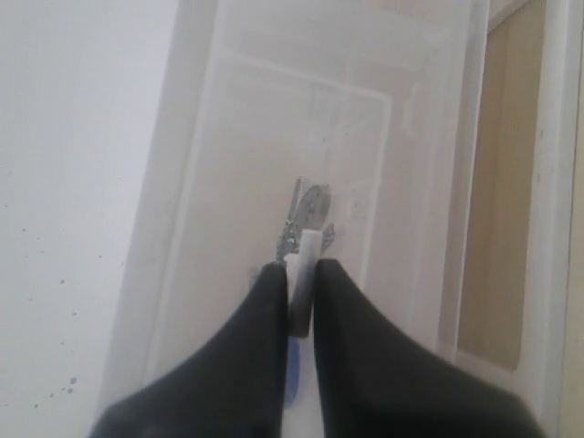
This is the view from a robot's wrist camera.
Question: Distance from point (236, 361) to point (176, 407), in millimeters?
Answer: approx. 16 millimeters

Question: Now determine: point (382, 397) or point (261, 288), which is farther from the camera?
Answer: point (261, 288)

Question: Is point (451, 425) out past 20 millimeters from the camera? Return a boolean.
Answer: true

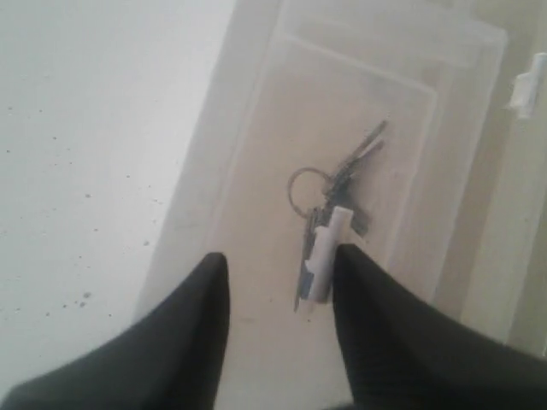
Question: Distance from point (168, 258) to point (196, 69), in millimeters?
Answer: approx. 184 millimeters

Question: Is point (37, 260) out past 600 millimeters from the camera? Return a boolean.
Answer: false

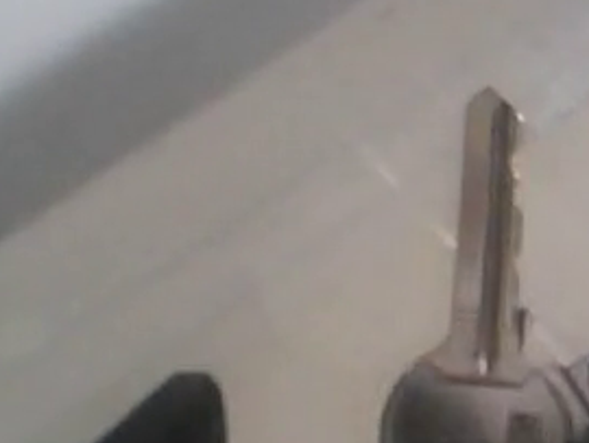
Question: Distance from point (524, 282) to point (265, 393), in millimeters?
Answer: approx. 76 millimeters

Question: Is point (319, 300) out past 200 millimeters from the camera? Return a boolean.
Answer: true

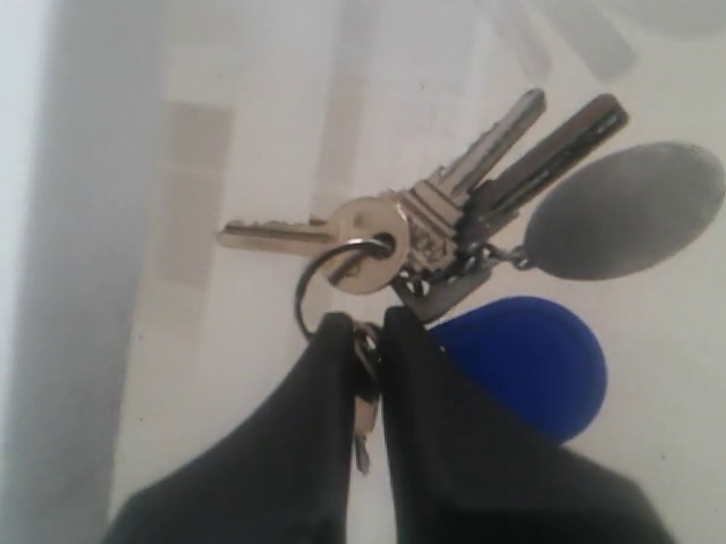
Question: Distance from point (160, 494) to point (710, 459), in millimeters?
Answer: approx. 245 millimeters

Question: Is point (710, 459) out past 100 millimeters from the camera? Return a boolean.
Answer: true

